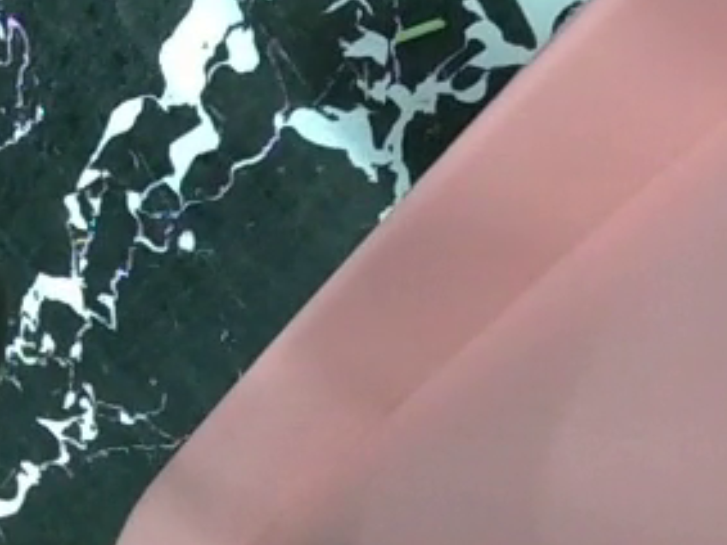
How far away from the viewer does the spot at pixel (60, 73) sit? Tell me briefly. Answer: That's 21.8 centimetres.
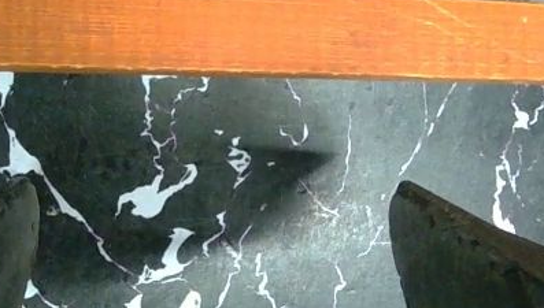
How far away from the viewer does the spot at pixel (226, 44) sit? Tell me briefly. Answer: That's 12.7 centimetres.
